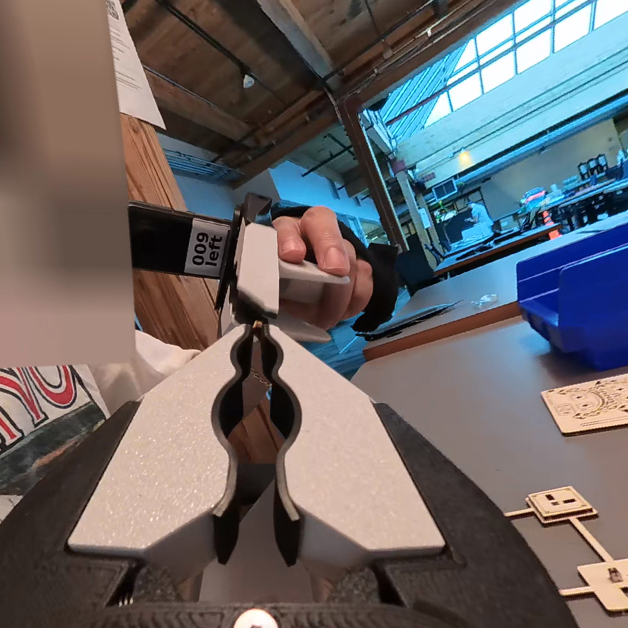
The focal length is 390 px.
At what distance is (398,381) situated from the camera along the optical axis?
1.994 ft

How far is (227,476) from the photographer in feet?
0.23

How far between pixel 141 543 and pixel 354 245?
24.3cm

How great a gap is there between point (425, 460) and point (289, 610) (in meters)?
0.04

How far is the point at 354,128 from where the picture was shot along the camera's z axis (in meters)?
5.26

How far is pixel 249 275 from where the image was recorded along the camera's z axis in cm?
17.2

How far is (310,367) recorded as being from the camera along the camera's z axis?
0.11 m

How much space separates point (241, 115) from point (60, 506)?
18.683 feet

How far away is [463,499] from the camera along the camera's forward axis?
0.239 ft

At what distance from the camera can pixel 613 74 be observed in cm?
604.6

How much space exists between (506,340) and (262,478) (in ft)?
1.31

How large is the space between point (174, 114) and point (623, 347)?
4.83 m

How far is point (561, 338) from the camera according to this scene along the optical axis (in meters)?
0.40

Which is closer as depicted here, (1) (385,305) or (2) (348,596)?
(2) (348,596)

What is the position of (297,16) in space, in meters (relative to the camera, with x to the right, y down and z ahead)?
(-0.206, -2.539, 3.800)

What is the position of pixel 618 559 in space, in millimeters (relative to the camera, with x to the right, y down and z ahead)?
(134, 113, 187)

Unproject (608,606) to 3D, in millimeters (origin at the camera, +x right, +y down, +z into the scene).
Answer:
(115, 118, 163)

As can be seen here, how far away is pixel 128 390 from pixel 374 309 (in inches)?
11.15

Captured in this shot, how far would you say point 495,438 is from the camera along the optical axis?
13.12 inches
